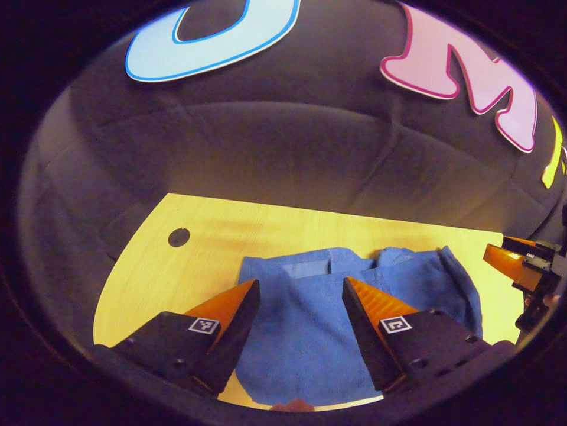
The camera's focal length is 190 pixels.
Depth of the spot at pixel (x=163, y=307) from the viewer? No need to be exact.

235 mm.

How far into the scene is the spot at pixel (x=353, y=236), counting from the camera? No need to be exact.

340 mm.

Judging from the image, how far is the spot at pixel (x=301, y=306) from the spot at pixel (x=353, y=236)? No need to be exact.

178 mm.

What's the camera depth reading for the spot at pixel (x=387, y=112)? No need to be exact.

184 mm.

Which of these two is further from the camera: the spot at pixel (x=398, y=326), the spot at pixel (x=301, y=306)?

The spot at pixel (x=301, y=306).

